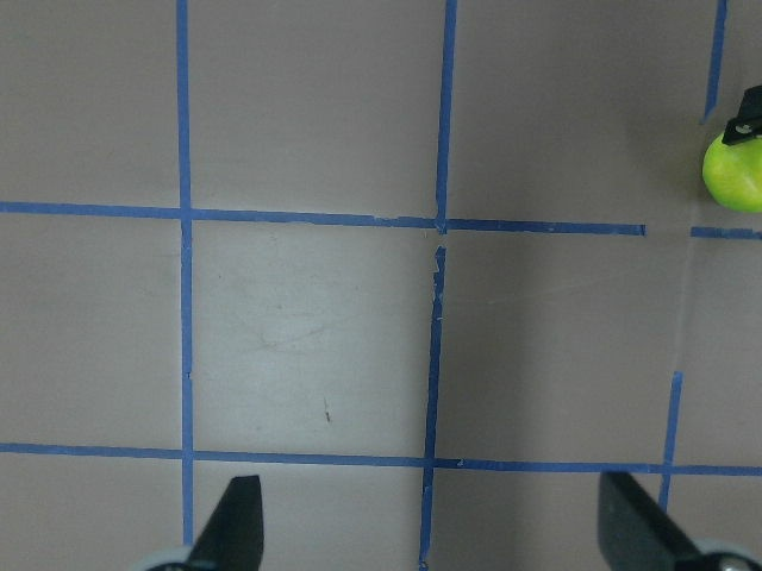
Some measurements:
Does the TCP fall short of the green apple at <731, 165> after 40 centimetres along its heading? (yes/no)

No.

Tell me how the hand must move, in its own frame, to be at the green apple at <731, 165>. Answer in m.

Right by 0.275 metres / up by 0.125 metres / forward by 0.317 metres.

